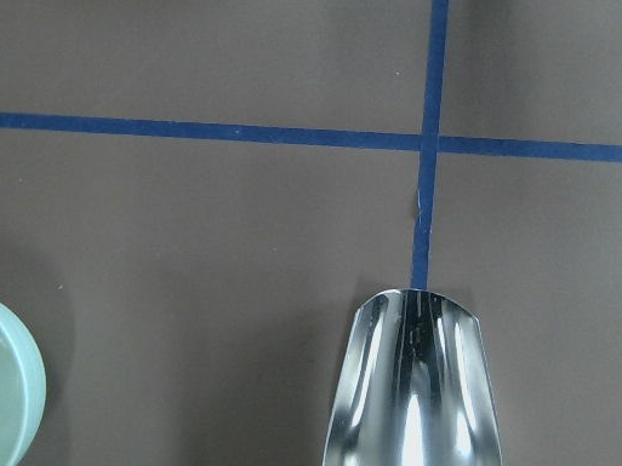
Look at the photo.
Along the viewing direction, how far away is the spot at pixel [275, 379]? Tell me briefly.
The depth of the spot at pixel [275, 379] is 34.4 cm.
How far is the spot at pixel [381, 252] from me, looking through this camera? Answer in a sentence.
Looking through the camera, the spot at pixel [381, 252] is about 34.0 cm away.
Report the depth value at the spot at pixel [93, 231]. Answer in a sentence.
The image puts the spot at pixel [93, 231] at a depth of 35.9 cm.
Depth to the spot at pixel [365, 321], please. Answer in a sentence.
The spot at pixel [365, 321] lies at roughly 32.9 cm from the camera.
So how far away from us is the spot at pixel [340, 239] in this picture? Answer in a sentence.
From where the picture was taken, the spot at pixel [340, 239] is about 34.3 cm away.
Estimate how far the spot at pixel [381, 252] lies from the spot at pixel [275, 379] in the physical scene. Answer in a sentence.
The direct distance between the spot at pixel [275, 379] and the spot at pixel [381, 252] works out to 10.2 cm.
